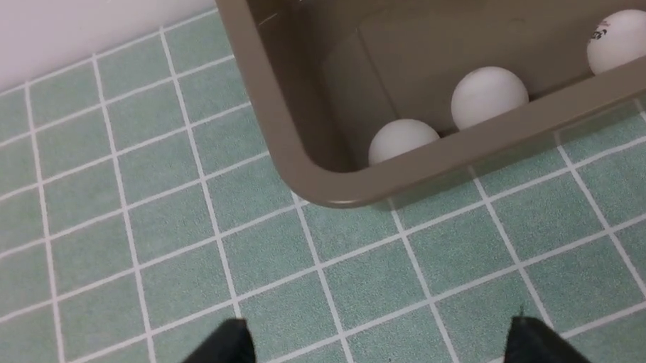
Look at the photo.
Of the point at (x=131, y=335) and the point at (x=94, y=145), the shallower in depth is the point at (x=131, y=335).
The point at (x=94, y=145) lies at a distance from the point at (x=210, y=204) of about 0.092 m.
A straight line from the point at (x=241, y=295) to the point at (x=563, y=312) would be 0.161 m long.
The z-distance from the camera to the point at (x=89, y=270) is 0.364 m.
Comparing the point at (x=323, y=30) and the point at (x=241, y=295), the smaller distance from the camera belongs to the point at (x=241, y=295).
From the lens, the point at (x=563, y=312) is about 0.297 m away.
